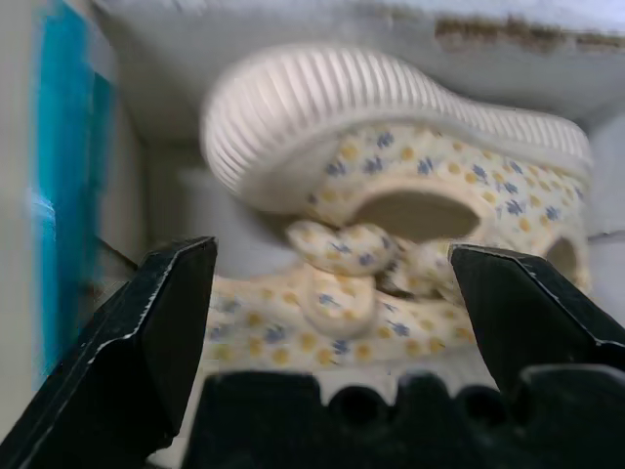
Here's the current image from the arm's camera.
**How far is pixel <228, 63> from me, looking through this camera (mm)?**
129

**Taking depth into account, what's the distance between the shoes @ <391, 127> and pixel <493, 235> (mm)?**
50

